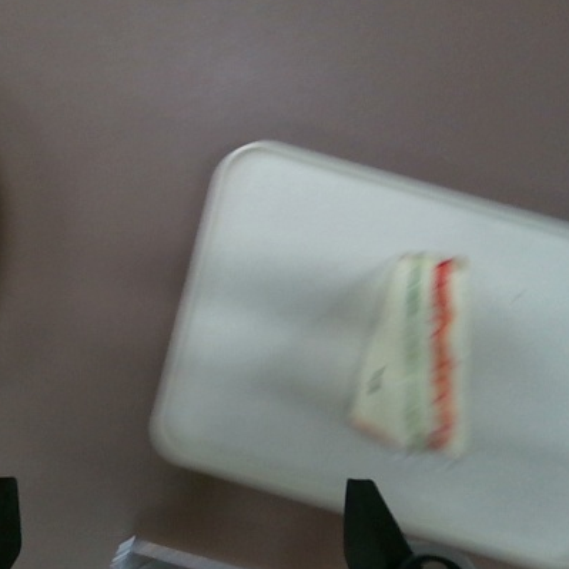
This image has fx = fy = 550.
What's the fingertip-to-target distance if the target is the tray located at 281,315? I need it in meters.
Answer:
0.27 meters.
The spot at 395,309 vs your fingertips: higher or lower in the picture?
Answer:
Higher.
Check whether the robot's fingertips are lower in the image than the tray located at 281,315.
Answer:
Yes.
